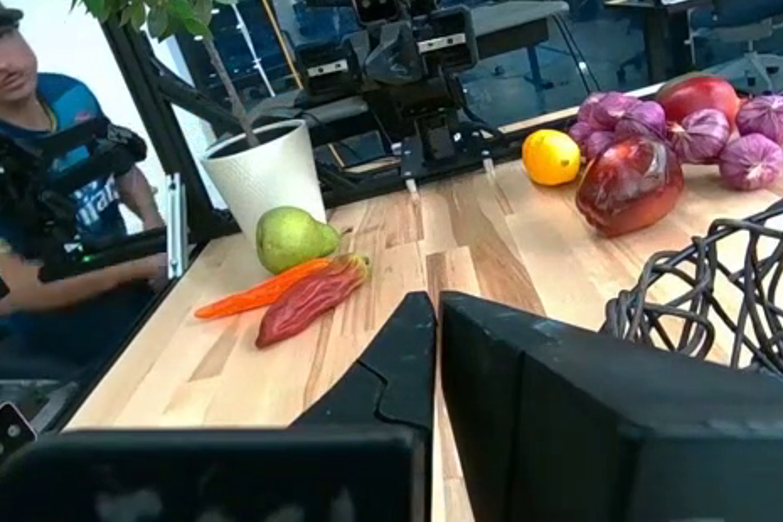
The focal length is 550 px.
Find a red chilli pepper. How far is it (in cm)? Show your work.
Location: (324, 288)
Edges: (256, 339), (365, 258)
Size in the image = √((365 - 256)² + (339 - 258)²) = 136 px
Physical size ≈ 12.8 cm
Depth = focal length × physical size / size in the image = 550 × 12.8 / 136 = 51.8 cm
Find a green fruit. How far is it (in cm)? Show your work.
Location: (297, 238)
Edges: (256, 249), (322, 224)
Size in the image = √((322 - 256)² + (249 - 224)²) = 71 px
Physical size ≈ 7.5 cm
Depth = focal length × physical size / size in the image = 550 × 7.5 / 71 = 58.1 cm
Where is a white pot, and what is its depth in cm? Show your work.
Location: (263, 177)
Edges: (220, 196), (313, 167)
Size in the image = √((313 - 220)² + (196 - 167)²) = 97 px
Physical size ≈ 11.2 cm
Depth = focal length × physical size / size in the image = 550 × 11.2 / 97 = 63.5 cm
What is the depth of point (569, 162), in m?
0.58
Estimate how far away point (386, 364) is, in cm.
7.0
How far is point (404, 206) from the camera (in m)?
0.69
